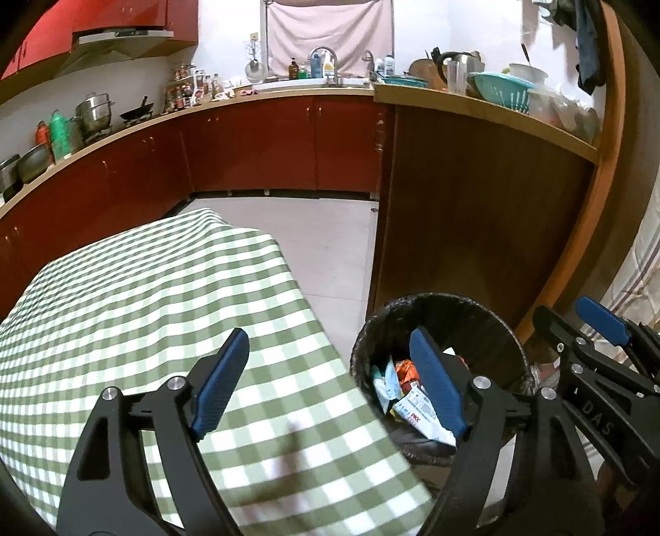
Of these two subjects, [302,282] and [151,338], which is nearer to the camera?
[151,338]

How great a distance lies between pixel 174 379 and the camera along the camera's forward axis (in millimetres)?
70

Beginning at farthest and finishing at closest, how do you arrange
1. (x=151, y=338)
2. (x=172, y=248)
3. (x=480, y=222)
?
(x=480, y=222) → (x=172, y=248) → (x=151, y=338)

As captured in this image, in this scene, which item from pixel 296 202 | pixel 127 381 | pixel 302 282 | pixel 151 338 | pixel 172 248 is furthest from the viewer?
pixel 296 202

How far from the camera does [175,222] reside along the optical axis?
0.411 metres

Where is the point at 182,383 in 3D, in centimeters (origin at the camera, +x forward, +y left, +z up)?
(6.9, 5.0, -3.9)

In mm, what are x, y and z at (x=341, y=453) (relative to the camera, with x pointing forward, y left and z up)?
(132, -6, -120)

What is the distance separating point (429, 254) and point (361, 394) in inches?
20.22

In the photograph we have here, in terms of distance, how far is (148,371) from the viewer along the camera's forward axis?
16.8 cm

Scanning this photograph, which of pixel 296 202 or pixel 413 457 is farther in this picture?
pixel 296 202

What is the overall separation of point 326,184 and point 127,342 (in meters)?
1.655

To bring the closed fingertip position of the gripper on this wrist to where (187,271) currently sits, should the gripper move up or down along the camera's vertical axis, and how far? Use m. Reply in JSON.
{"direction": "up", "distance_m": 0.030}

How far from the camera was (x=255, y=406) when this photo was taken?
15.7 cm

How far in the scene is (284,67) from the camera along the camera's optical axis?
5.437ft

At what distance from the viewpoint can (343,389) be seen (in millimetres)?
168

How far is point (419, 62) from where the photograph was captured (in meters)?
1.372

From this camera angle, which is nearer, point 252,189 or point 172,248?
point 172,248

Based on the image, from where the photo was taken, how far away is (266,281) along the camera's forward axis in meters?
0.257

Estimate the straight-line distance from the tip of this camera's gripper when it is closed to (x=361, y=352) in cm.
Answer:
15.2

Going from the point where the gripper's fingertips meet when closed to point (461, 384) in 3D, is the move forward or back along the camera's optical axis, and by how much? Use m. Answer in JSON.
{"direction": "back", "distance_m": 0.058}

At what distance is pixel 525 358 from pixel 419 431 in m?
0.160

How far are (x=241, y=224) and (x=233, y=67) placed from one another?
1453 mm

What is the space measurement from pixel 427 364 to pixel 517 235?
0.619 metres

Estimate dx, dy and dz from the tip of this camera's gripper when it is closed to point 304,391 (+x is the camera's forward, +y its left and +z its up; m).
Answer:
(0.037, 0.019, -0.055)

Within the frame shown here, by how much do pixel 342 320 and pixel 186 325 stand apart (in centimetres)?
82.3

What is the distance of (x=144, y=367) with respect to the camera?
171 millimetres

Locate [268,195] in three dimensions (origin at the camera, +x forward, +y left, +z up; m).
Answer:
(1.847, 0.479, 0.545)
